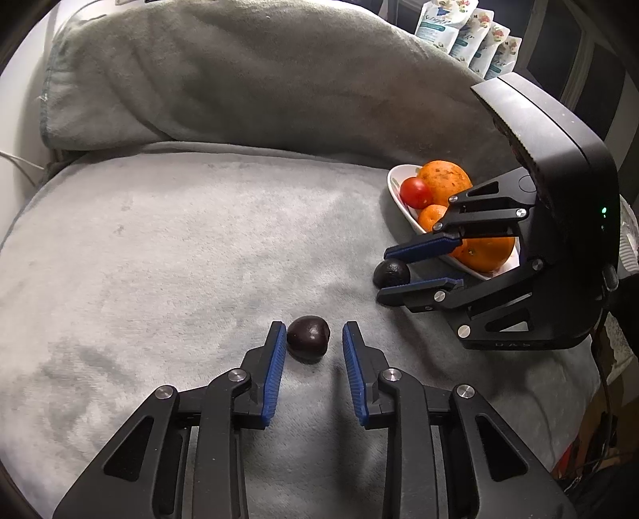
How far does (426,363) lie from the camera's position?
141 millimetres

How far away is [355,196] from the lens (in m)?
0.24

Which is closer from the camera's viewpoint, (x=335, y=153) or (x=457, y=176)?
(x=457, y=176)

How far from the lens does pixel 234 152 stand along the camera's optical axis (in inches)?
10.00

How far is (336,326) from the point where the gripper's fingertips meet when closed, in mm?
21

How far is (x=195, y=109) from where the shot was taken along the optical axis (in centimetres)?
20.6

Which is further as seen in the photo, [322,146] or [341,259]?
[322,146]

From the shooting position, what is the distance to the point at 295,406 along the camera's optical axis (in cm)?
11.0

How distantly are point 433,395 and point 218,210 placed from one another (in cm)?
18.7

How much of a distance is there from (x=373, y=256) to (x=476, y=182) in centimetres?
33.2

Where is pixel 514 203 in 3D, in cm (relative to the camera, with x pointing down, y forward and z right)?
(-3.9, 11.5, 12.8)

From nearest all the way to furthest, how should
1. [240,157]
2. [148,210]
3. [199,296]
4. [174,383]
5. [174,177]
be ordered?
[174,383]
[199,296]
[148,210]
[174,177]
[240,157]

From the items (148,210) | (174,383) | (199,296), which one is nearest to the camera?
(174,383)

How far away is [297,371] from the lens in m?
0.12

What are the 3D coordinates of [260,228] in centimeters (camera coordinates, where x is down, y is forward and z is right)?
(-2.8, 18.3, -4.1)

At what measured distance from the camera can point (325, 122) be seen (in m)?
0.24

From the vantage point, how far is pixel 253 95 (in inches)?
8.07

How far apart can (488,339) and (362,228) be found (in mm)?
143

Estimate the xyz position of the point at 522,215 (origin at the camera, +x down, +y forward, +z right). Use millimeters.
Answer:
(-30, 105, 124)

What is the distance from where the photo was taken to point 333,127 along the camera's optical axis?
9.90 inches

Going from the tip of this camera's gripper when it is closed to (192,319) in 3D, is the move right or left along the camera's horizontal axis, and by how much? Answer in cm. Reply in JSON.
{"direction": "left", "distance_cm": 7.0}

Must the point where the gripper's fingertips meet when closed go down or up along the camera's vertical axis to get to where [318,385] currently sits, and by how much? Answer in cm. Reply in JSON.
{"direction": "down", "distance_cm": 3.0}

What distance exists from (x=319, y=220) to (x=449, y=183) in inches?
5.47

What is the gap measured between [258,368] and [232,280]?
7.9cm

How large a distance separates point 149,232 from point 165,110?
15.8 cm

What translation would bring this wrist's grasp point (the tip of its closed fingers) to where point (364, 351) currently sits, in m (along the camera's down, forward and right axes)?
(0.002, -0.032, 0.021)

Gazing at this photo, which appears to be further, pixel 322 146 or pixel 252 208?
pixel 322 146
